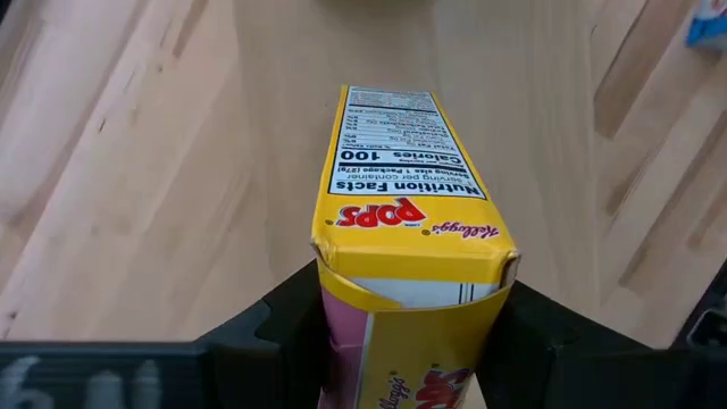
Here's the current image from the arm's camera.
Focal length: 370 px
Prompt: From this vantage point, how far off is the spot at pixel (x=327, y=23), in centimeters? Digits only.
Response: 19.7

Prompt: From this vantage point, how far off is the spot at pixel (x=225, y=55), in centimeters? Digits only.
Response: 33.2

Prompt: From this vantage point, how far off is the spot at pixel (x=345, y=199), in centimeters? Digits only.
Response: 8.2

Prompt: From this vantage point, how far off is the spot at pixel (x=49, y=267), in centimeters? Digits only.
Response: 33.8

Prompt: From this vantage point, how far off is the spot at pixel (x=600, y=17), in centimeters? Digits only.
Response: 35.6

